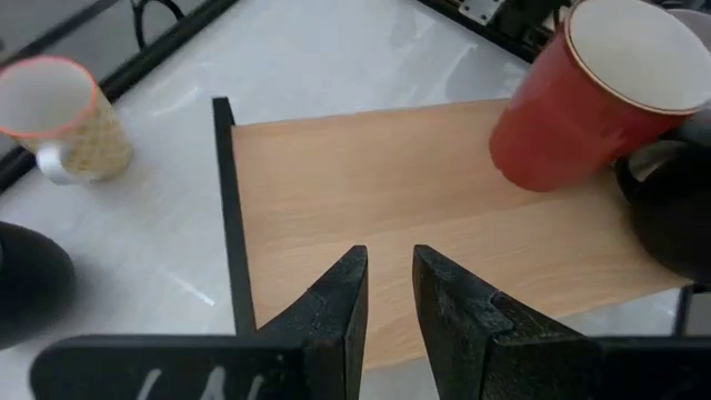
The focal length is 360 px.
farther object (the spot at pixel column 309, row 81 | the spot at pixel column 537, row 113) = spot at pixel column 309, row 81
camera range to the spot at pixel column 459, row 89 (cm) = 53.7
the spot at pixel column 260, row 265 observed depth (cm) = 24.9
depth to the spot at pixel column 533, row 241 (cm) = 29.1
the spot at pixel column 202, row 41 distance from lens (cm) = 49.8
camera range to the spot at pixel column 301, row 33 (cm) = 53.0
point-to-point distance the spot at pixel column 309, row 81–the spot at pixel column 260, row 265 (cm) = 32.8
